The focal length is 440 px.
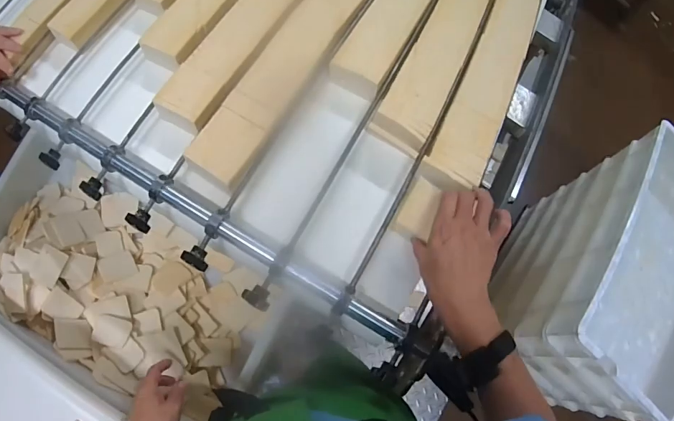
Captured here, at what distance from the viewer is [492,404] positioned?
0.408 meters

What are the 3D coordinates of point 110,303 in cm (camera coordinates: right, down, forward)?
(-43.3, 17.3, 75.3)

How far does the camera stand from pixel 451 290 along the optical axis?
459mm

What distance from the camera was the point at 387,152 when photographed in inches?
24.88

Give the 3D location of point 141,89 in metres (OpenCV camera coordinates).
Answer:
(-0.303, -0.196, 0.630)

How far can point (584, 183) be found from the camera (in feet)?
4.186

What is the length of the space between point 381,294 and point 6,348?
58.9cm

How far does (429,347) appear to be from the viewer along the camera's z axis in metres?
0.513

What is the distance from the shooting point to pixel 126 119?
612mm

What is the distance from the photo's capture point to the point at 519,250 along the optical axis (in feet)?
4.780

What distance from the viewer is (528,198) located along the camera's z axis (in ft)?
5.779

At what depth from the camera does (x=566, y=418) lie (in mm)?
1824

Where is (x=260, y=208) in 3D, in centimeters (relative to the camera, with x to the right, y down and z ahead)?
(-9.9, -0.3, 57.3)
